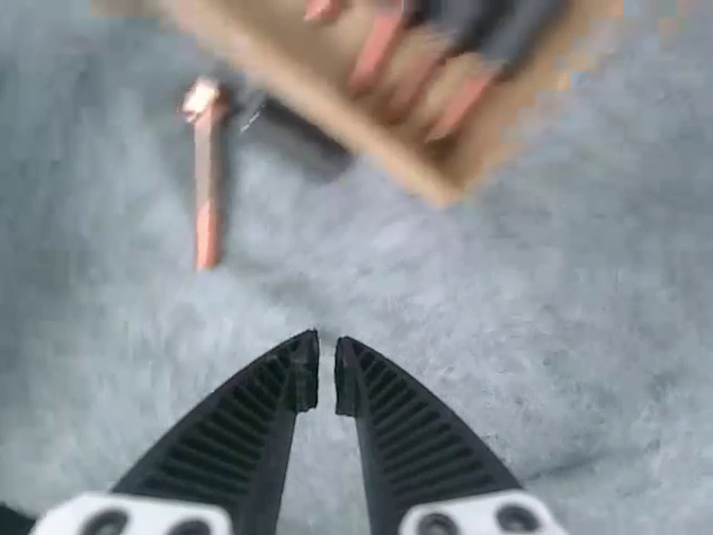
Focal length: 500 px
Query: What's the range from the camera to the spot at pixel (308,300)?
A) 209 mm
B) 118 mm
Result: A) 209 mm
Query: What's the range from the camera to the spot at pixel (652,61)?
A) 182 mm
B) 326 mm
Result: A) 182 mm
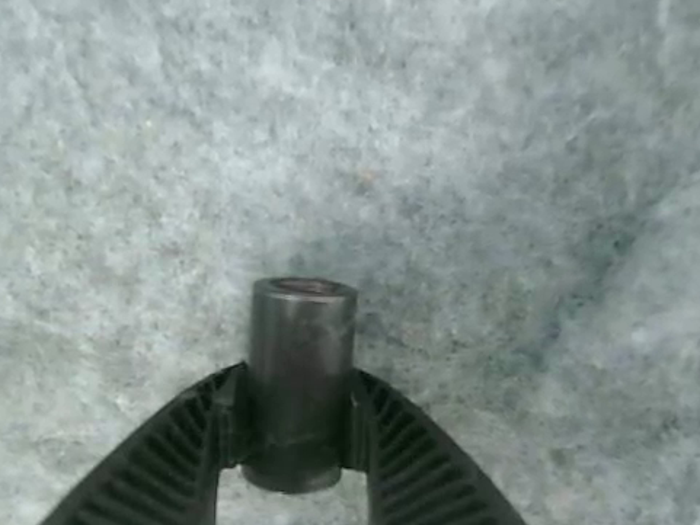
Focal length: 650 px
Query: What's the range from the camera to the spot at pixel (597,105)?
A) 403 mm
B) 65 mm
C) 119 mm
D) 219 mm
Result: C) 119 mm
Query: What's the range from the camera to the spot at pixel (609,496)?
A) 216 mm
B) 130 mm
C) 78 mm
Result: B) 130 mm
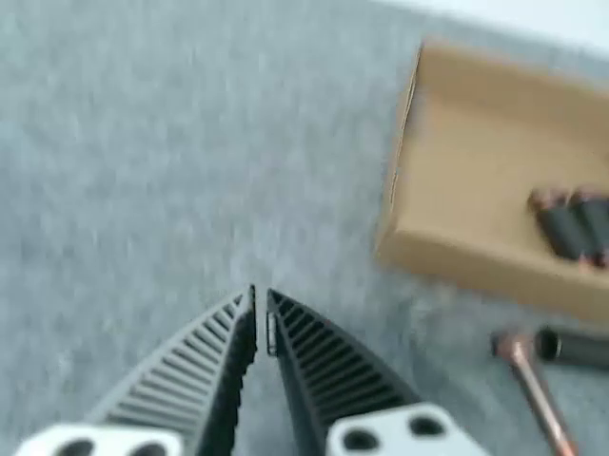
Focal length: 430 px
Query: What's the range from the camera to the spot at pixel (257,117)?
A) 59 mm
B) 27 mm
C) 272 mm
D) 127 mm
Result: C) 272 mm
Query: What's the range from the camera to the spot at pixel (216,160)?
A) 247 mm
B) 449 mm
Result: A) 247 mm
